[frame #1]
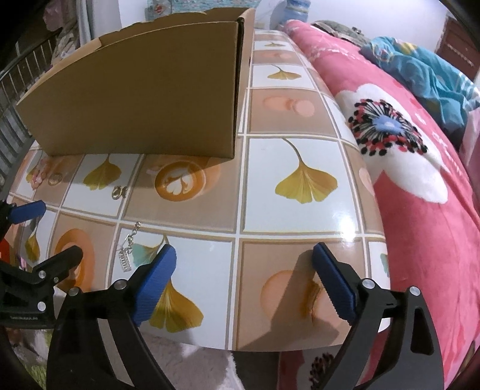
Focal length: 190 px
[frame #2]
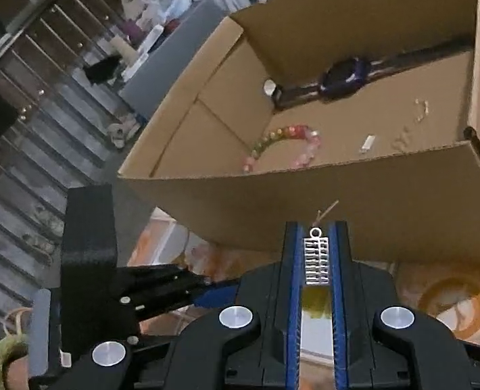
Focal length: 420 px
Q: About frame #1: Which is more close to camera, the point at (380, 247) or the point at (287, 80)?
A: point at (380, 247)
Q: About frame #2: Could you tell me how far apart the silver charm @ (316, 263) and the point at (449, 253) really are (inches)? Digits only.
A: 4.8
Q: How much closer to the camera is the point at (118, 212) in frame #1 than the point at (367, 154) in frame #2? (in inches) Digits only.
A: 7.4
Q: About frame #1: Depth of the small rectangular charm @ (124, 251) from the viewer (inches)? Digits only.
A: 4.5
